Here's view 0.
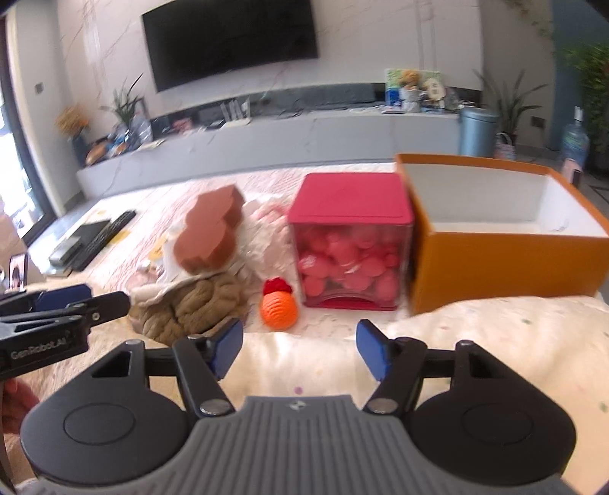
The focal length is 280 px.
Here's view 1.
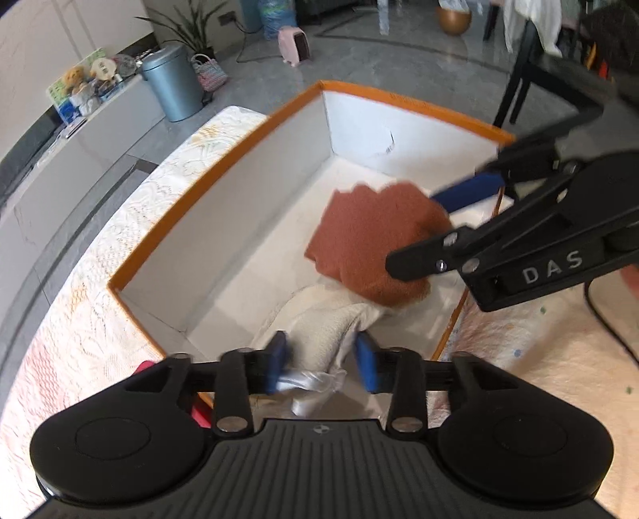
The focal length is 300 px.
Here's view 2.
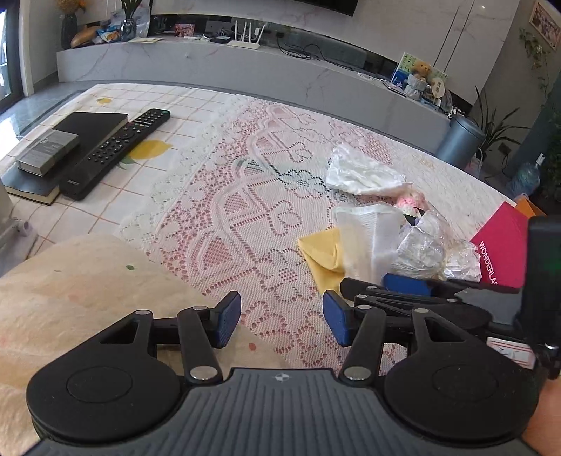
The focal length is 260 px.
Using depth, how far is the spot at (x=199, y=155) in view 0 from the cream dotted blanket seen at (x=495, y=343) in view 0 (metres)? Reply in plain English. Between the spot at (x=199, y=155) in view 0 and the cream dotted blanket seen at (x=495, y=343) in view 0, the distance is 1.99m.
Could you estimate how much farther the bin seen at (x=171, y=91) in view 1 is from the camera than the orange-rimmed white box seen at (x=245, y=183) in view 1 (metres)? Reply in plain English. Compared with the orange-rimmed white box seen at (x=245, y=183) in view 1, the bin seen at (x=171, y=91) in view 1 is farther from the lens by 0.88m.
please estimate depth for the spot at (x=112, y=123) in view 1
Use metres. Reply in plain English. From the lens, the spot at (x=112, y=123) in view 1 is about 1.08m away.
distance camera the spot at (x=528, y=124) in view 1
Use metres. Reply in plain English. Judging by eye, the spot at (x=528, y=124) in view 1 is 0.92m from the camera.
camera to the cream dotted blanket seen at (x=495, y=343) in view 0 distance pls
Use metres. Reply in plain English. The z-distance from the camera to the cream dotted blanket seen at (x=495, y=343) in view 0 is 0.13m.
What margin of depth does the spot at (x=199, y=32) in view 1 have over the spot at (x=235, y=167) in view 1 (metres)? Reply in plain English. The depth of the spot at (x=199, y=32) in view 1 exceeds that of the spot at (x=235, y=167) in view 1 by 0.99m.
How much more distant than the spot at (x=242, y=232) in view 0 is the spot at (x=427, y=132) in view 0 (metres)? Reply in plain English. The spot at (x=427, y=132) in view 0 is more remote from the camera than the spot at (x=242, y=232) in view 0 by 1.20m.
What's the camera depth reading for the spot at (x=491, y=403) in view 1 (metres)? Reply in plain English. The spot at (x=491, y=403) in view 1 has a depth from the camera of 0.06m.
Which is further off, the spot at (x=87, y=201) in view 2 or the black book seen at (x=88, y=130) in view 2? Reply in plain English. Depth comparison of the spot at (x=87, y=201) in view 2 and the black book seen at (x=88, y=130) in view 2: the farther is the black book seen at (x=88, y=130) in view 2.
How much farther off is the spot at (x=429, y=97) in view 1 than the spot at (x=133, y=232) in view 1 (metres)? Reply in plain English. Measured from the camera, the spot at (x=429, y=97) in view 1 sits behind the spot at (x=133, y=232) in view 1 by 0.77m.
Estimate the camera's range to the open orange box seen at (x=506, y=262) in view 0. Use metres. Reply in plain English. Measured from the camera, the open orange box seen at (x=506, y=262) in view 0 is 0.22m away.
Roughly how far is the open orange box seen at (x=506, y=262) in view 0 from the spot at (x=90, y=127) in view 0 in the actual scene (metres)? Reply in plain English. The actual distance between the open orange box seen at (x=506, y=262) in view 0 and the spot at (x=90, y=127) in view 0 is close to 2.93m.
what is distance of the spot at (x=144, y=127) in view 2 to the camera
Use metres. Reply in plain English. The distance from the camera to the spot at (x=144, y=127) in view 2 comes out to 0.32m.
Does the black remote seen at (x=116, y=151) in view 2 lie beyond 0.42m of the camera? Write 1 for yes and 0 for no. 0
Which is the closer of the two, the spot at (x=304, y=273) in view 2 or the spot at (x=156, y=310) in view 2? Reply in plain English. Of the spot at (x=304, y=273) in view 2 and the spot at (x=156, y=310) in view 2, the one in front from the camera's view is the spot at (x=156, y=310) in view 2.
